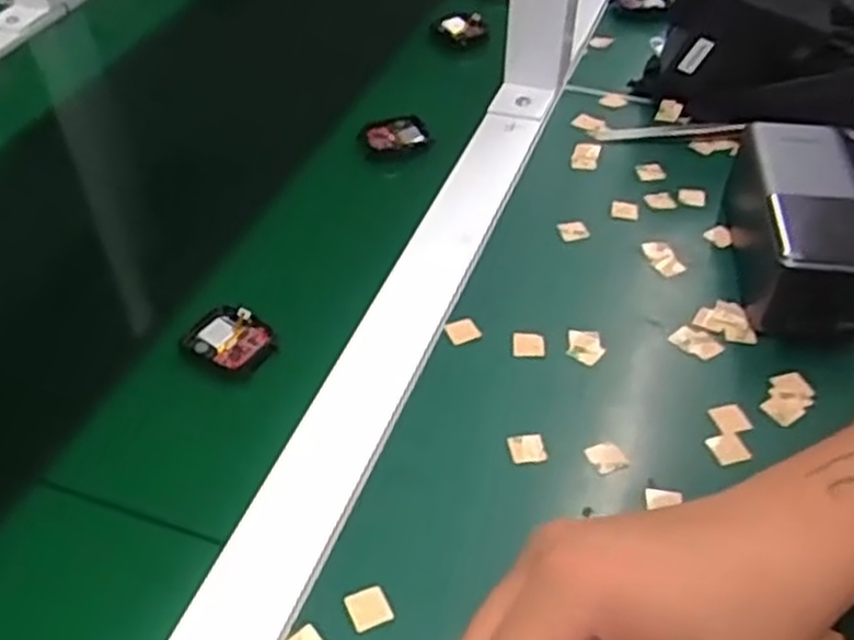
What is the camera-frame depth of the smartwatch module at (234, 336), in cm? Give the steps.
Opposite edges: (201, 318), (261, 363)
Physical size across the view ≈ 3.9 cm
Size in the image = √((261 − 201)² + (363 − 318)²) = 75 px
Focal length ≈ 850 px
Distance = focal length × physical size / size in the image = 850 × 3.9 / 75 = 44.2 cm
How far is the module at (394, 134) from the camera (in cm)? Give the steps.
Opposite edges: (360, 143), (427, 130)
Physical size across the view ≈ 4.7 cm
Size in the image = √((427 − 360)² + (143 − 130)²) = 68 px
Distance = focal length × physical size / size in the image = 850 × 4.7 / 68 = 58.8 cm
